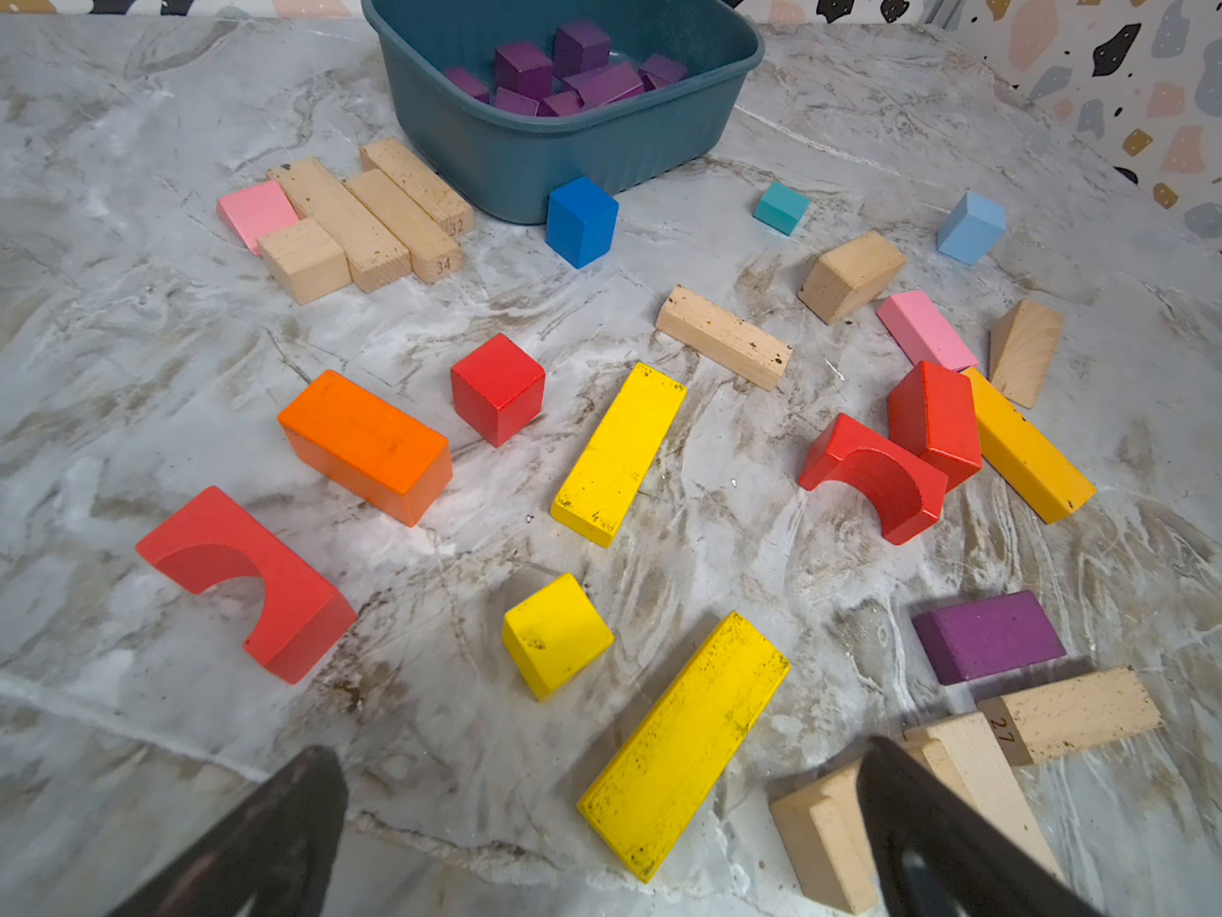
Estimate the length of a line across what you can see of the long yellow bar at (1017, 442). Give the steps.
True size ≈ 3.3 cm
Edges: (994, 467), (1034, 426)
Apparent size = √((1034 - 994)² + (467 - 426)²) = 57 px
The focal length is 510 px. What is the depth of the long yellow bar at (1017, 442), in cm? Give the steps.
Distance = focal length × true size / apparent size = 510 × 3.3 / 57 = 29.5 cm
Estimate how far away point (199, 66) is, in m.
0.320
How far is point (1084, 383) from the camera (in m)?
0.344
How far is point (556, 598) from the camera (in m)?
0.185
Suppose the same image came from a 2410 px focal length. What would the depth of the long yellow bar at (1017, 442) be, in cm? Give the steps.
Distance = focal length × true size / apparent size = 2410 × 3.3 / 57 = 139.5 cm
